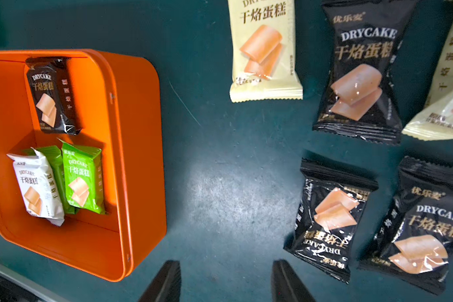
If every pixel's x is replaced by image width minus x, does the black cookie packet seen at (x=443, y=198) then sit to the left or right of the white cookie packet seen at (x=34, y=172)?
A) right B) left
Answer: B
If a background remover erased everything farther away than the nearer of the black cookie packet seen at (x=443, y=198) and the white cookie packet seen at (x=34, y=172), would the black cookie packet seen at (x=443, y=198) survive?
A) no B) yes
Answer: B
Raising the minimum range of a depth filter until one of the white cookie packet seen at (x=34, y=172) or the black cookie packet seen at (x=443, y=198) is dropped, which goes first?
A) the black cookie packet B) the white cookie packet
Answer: A
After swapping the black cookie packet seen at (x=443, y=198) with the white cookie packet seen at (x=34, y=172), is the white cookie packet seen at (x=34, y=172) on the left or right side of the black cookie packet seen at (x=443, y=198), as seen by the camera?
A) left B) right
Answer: B
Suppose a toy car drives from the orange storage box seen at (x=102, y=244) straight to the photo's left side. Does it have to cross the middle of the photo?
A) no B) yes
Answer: A
